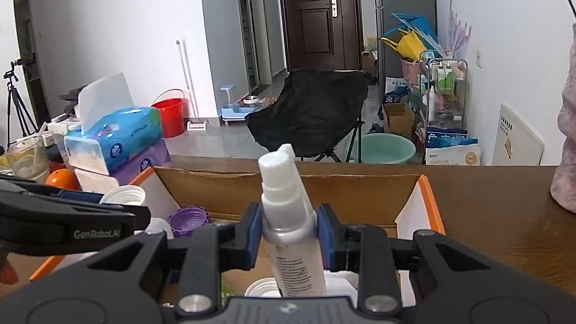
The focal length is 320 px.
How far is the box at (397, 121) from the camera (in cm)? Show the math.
Physical size: about 21.0 cm
Opposite edges: (383, 122), (414, 121)
Size in pixels = sqrt((414 - 383)^2 + (122 - 121)^2) = 31 px
Depth = focal length * physical size / size in pixels = 320 * 21.0 / 31 = 216.8 cm
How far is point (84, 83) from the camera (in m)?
3.184
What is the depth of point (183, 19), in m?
2.577
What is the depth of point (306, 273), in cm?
13.3
